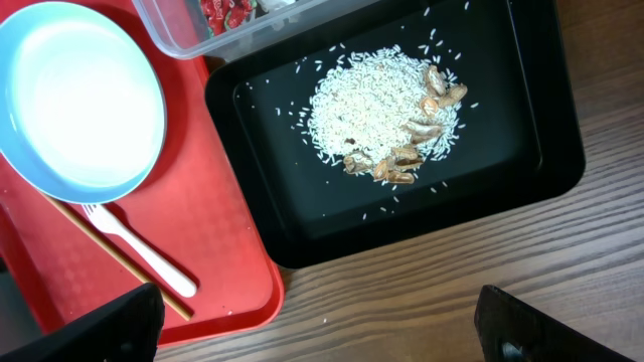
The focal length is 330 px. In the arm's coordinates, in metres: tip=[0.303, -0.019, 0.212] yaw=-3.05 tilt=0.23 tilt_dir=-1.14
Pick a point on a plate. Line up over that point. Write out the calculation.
Plate: at (84, 105)
Going straight down, the gripper lands at: (338, 169)
Gap right in the picture ≈ -0.252 m
Gap up in the picture ≈ 0.059 m
Picture right, in the arm's axes = (cos(yaw), sin(yaw)) = (cos(-3.05), sin(-3.05)) = (-0.996, -0.091)
Picture up, in the arm's axes = (-sin(yaw), cos(yaw)) = (0.091, -0.996)
Move = gap right * picture right + gap up * picture up = -0.252 * (-0.996, -0.091) + 0.059 * (0.091, -0.996) = (0.256, -0.036) m
Target = tip + move = (0.303, -0.019) + (0.256, -0.036) = (0.559, -0.055) m
Distance to move = sqrt(0.256^2 + (-0.036)^2) = 0.259 m
Lined up before the move (within 0.02 m)? 0.259 >= 0.02, so no
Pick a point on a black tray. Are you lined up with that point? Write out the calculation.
Black tray: at (513, 165)
Going straight down, the gripper lands at: (338, 169)
Gap right in the picture ≈ 0.156 m
Gap up in the picture ≈ 0.007 m
Picture right, in the arm's axes = (cos(yaw), sin(yaw)) = (cos(-3.05), sin(-3.05)) = (-0.996, -0.091)
Picture up, in the arm's axes = (-sin(yaw), cos(yaw)) = (0.091, -0.996)
Move = gap right * picture right + gap up * picture up = 0.156 * (-0.996, -0.091) + 0.007 * (0.091, -0.996) = (-0.155, -0.021) m
Target = tip + move = (0.303, -0.019) + (-0.155, -0.021) = (0.148, -0.040) m
Distance to move = sqrt((-0.155)^2 + (-0.021)^2) = 0.156 m
Lined up (within 0.02 m)? 0.156 >= 0.02, so no
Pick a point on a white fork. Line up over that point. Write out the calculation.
White fork: at (104, 220)
Going straight down, the gripper lands at: (338, 169)
Gap right in the picture ≈ -0.244 m
Gap up in the picture ≈ -0.059 m
Picture right, in the arm's axes = (cos(yaw), sin(yaw)) = (cos(-3.05), sin(-3.05)) = (-0.996, -0.091)
Picture up, in the arm's axes = (-sin(yaw), cos(yaw)) = (0.091, -0.996)
Move = gap right * picture right + gap up * picture up = -0.244 * (-0.996, -0.091) + (-0.059) * (0.091, -0.996) = (0.238, 0.081) m
Target = tip + move = (0.303, -0.019) + (0.238, 0.081) = (0.541, 0.062) m
Distance to move = sqrt(0.238^2 + 0.081^2) = 0.251 m
Lined up before the move (within 0.02 m)? 0.251 >= 0.02, so no
